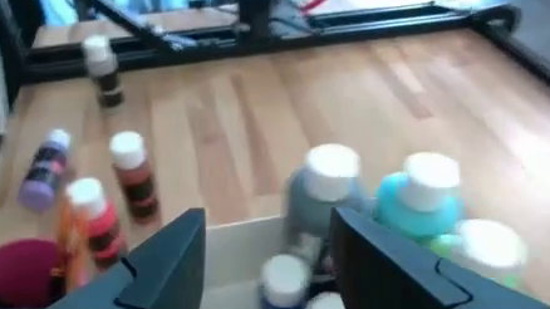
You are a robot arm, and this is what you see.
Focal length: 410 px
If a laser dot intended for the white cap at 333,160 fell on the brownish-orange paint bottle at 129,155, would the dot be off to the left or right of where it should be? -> Left
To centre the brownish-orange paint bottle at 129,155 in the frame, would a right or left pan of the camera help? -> Left
